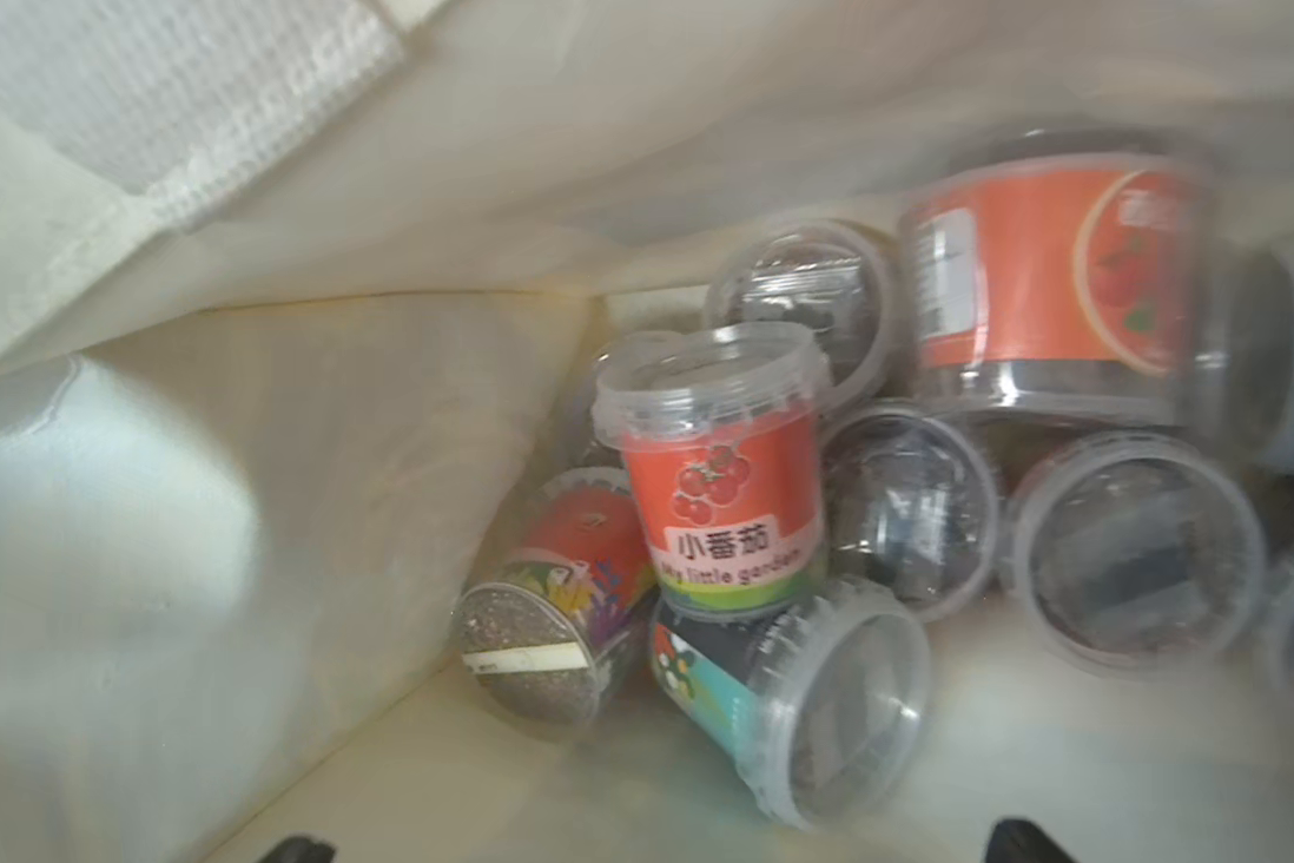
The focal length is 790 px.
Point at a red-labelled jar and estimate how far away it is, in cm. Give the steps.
Position in the image: (705, 410)
Edges: (627, 470), (819, 470)
Span in the image = 819 - 627 = 192 px
Actual span: about 5.4 cm
Depth = focal length * actual span / span in the image = 790 * 5.4 / 192 = 22.2 cm
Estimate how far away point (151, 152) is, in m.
0.090
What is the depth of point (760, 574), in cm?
21.9
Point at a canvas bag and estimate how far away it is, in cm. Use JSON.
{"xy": [344, 61], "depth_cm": 8.5}
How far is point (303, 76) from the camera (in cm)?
8.5
